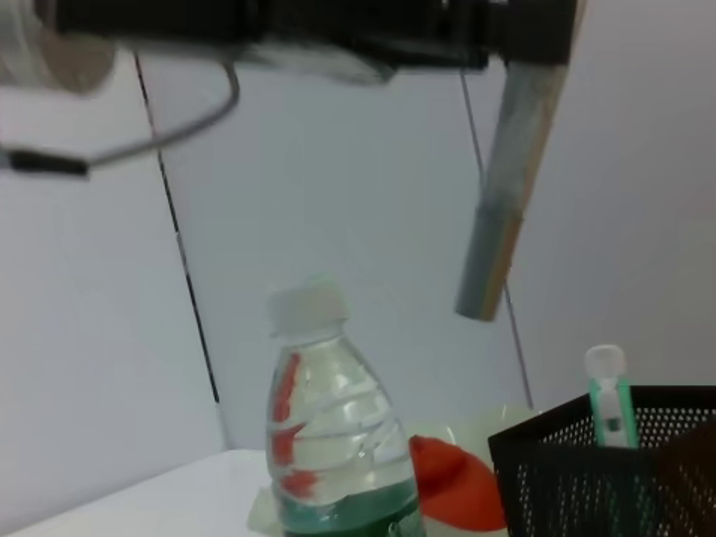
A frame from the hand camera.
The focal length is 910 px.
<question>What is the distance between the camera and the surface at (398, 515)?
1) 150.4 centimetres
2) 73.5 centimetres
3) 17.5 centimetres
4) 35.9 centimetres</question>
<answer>4</answer>
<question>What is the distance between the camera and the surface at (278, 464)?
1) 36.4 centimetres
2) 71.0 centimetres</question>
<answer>1</answer>
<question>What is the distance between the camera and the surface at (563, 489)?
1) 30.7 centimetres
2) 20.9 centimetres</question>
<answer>1</answer>
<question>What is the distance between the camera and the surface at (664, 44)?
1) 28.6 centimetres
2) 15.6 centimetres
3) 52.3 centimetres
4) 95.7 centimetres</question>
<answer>3</answer>
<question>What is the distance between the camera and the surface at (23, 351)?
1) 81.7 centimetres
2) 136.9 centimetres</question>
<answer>1</answer>
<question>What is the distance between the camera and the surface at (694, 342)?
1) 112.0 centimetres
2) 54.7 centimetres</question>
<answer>2</answer>
